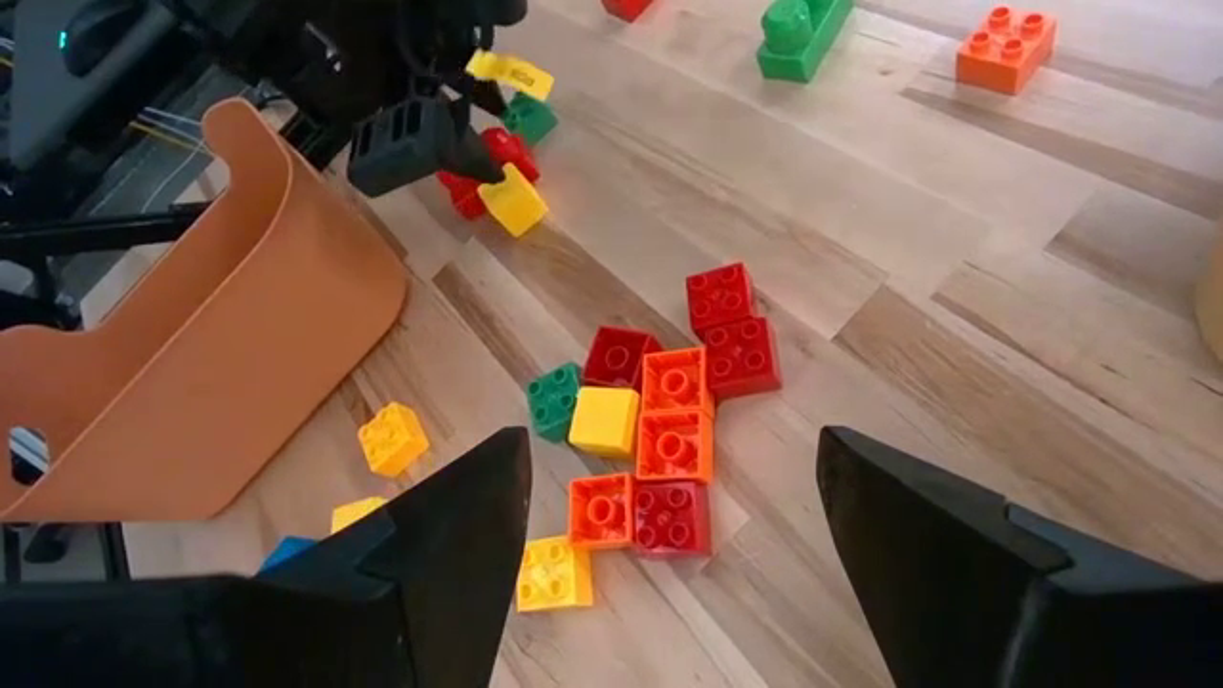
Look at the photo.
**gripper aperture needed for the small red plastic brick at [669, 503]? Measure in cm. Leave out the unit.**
3.4

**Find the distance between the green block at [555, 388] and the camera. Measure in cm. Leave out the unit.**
33.4

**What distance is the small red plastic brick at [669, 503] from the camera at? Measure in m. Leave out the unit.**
0.282

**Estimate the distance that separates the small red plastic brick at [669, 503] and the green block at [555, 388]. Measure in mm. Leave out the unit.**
92

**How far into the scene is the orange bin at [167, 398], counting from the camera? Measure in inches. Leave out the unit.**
13.7

